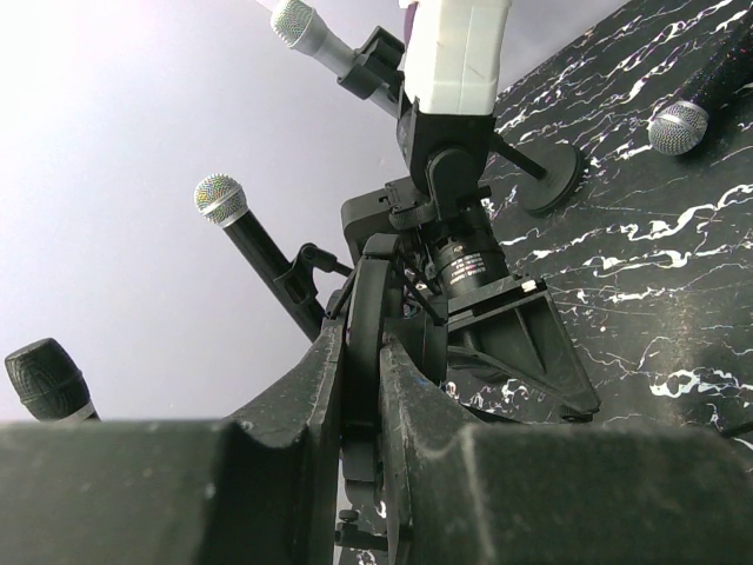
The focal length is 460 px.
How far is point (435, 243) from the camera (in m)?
0.377
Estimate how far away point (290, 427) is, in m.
0.074
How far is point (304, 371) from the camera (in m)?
0.105
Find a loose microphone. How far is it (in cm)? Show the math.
Location: (680, 127)
Edges: (696, 73), (726, 99)
Apparent span = sqrt((726 - 696)^2 + (99 - 73)^2) = 40 px
True span: about 4.2 cm
Distance = focal length * true span / apparent span = 460 * 4.2 / 40 = 48.3 cm
